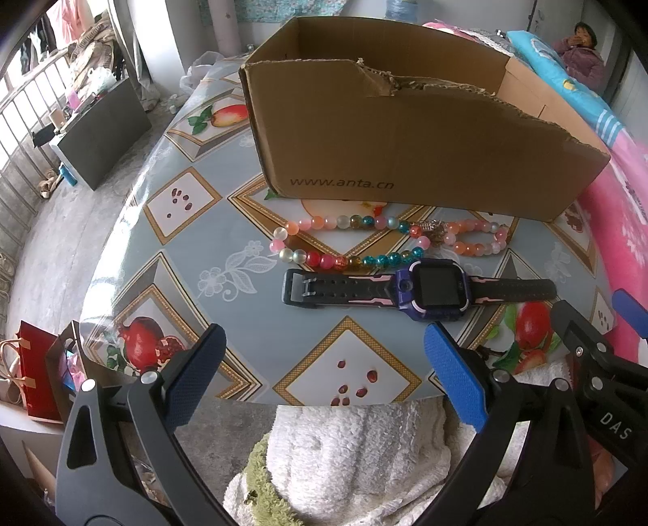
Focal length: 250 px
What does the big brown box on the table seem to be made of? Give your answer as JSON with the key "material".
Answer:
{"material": "cardboard"}
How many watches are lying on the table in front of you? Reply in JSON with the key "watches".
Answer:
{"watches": 1}
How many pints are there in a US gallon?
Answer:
Eight pints
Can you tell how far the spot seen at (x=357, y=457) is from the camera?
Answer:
I'd say 12.9cm.
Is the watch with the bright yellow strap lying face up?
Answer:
The watch is lying face up, but its strap is black, not bright yellow.
